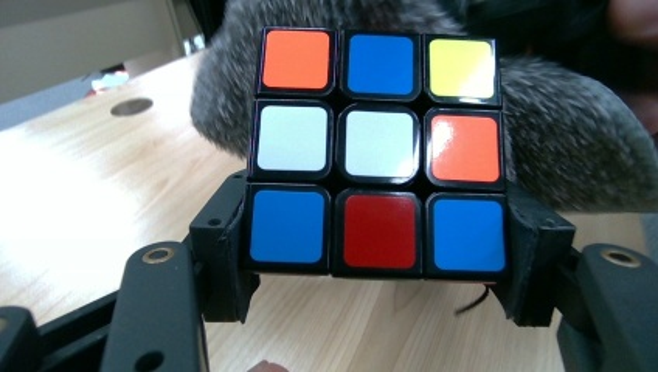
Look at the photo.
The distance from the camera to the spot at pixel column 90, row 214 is 10.5 inches.
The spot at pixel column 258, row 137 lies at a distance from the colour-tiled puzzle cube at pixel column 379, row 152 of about 1.2 inches.
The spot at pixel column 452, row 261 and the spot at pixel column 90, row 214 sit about 11.3 inches from each other.
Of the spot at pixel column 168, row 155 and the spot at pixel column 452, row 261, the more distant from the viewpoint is the spot at pixel column 168, row 155.
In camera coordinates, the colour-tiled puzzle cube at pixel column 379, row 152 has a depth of 3.3 inches.
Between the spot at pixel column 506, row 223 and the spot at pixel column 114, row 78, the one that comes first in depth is the spot at pixel column 506, row 223.
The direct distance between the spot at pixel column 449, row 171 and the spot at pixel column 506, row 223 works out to 0.7 inches.
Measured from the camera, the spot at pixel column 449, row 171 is 3.2 inches away.
